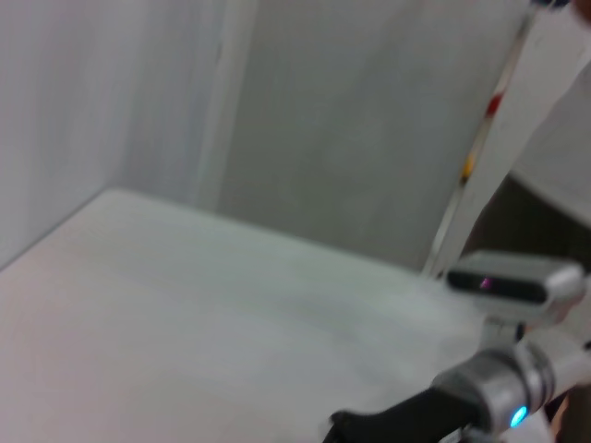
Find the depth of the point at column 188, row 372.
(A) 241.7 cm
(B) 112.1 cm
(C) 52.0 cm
C

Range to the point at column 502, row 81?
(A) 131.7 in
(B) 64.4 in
B

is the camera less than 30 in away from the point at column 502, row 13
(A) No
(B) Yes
A

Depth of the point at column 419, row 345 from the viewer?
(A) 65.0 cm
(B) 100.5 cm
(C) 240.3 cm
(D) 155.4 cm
A

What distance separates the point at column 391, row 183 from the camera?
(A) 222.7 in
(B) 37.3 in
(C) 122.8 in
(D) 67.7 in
D

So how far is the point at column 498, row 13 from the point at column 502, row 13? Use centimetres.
1.3 cm

